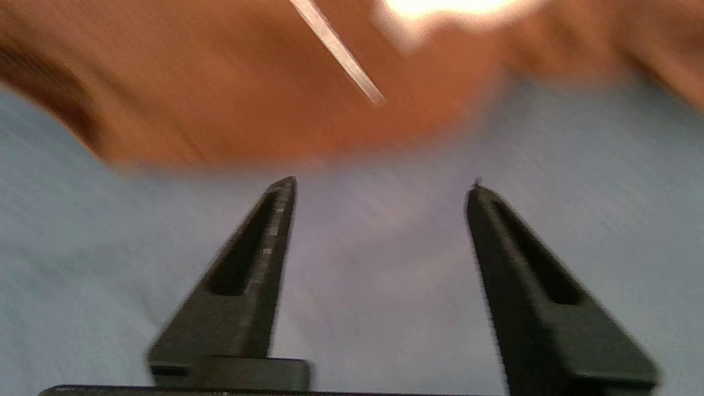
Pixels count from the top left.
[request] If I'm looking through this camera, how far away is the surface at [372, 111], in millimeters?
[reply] 167
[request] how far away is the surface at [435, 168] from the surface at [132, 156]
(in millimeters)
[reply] 138
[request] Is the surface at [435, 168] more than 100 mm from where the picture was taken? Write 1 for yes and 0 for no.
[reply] 1
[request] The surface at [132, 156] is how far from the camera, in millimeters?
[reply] 159
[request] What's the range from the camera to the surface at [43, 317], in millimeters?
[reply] 162
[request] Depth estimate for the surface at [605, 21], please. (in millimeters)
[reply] 167
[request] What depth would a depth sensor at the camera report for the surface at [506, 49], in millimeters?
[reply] 166
